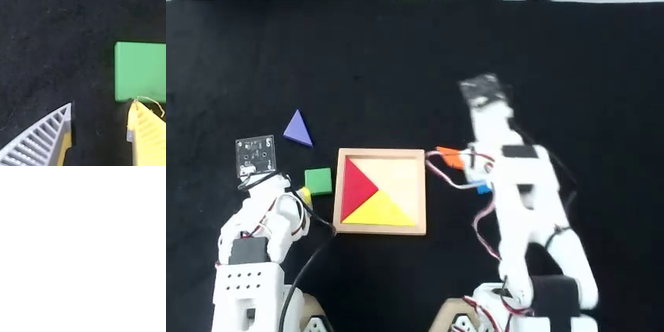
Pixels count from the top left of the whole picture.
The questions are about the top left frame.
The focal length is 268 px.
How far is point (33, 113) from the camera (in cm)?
15.5
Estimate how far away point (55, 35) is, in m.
0.17
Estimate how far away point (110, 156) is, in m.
0.15
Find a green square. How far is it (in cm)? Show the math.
Position in the image: (146, 72)
Edges: (145, 43), (145, 95)
Size in pixels = 95 - 43 = 52 px
Actual size: about 3.1 cm
Depth = focal length * actual size / size in pixels = 268 * 3.1 / 52 = 16.0 cm
